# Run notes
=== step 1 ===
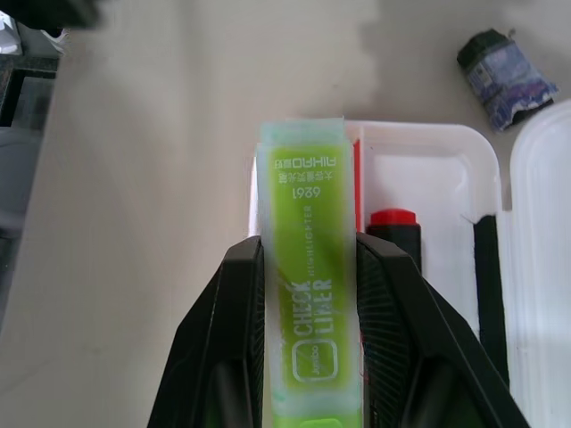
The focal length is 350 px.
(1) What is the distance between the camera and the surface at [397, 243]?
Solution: 123 millimetres
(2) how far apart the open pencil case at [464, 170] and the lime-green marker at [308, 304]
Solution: 90 millimetres
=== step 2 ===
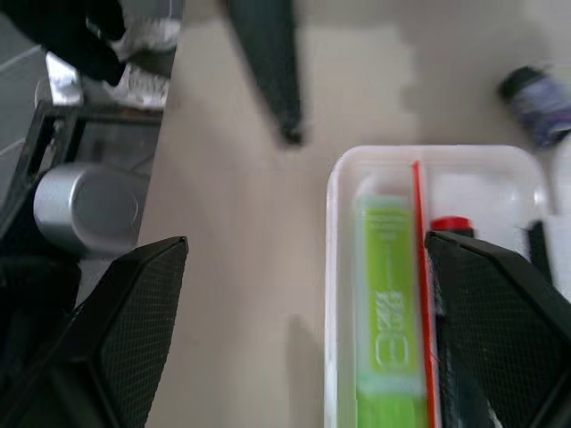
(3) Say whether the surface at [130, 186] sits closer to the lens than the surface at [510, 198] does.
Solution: No
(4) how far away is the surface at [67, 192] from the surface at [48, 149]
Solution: 745 millimetres
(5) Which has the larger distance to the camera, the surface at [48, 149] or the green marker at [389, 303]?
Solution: The surface at [48, 149]
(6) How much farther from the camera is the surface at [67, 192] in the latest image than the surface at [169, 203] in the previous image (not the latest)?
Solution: 153 millimetres
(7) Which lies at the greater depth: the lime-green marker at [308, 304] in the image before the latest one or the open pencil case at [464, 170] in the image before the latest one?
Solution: The open pencil case
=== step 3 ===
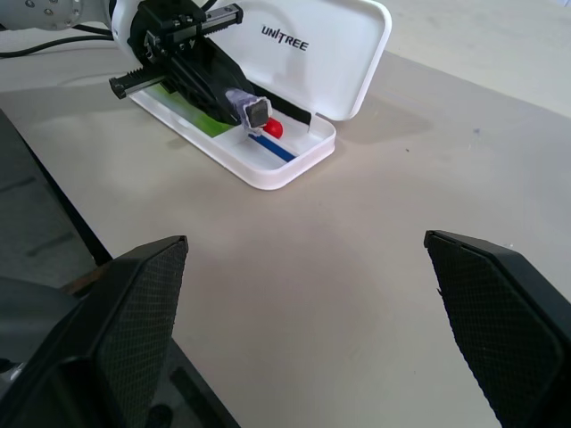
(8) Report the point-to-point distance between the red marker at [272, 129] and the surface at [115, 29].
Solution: 131 millimetres
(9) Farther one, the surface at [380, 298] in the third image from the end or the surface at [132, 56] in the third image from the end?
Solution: The surface at [132, 56] in the third image from the end
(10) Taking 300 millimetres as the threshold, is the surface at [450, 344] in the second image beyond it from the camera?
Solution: No
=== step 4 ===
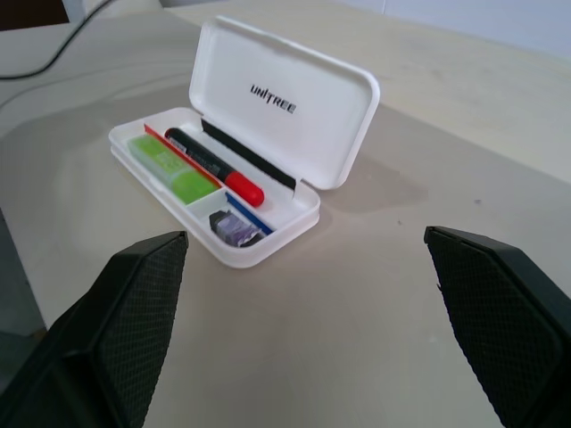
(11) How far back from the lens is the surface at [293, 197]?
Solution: 277 millimetres
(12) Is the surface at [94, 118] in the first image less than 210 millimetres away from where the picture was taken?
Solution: Yes
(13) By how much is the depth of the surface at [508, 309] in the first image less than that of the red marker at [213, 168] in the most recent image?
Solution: 162 millimetres
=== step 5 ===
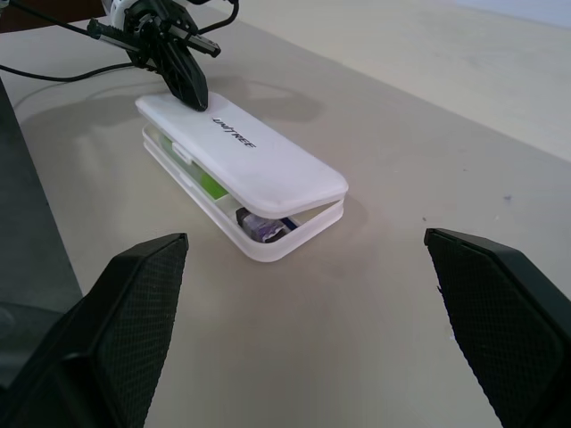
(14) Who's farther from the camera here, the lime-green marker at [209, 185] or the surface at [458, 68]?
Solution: The surface at [458, 68]
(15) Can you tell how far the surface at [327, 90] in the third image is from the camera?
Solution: 284 millimetres
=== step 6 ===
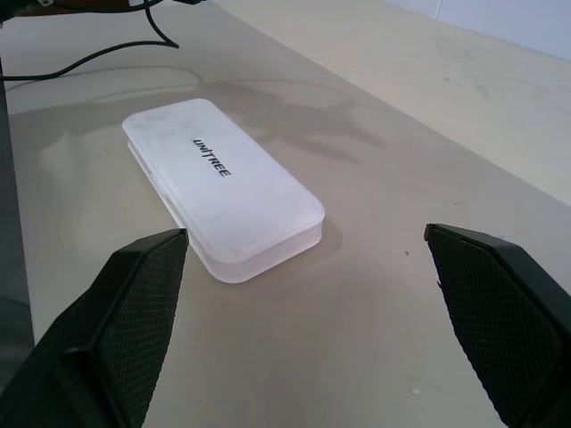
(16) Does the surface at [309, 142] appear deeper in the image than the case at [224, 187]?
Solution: Yes
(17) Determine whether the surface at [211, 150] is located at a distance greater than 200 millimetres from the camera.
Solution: Yes
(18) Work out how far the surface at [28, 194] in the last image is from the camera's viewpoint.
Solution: 276 millimetres
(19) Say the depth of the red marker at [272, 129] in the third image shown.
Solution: 278 millimetres
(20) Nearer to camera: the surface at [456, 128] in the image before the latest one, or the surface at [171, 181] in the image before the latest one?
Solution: The surface at [171, 181] in the image before the latest one
